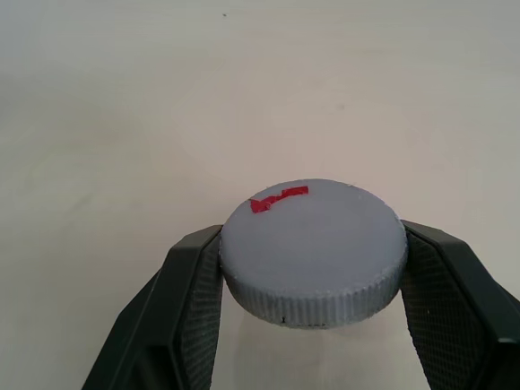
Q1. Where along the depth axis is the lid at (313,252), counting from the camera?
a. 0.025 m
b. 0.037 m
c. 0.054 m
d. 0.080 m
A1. d.

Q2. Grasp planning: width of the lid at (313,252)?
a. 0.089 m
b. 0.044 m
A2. b.

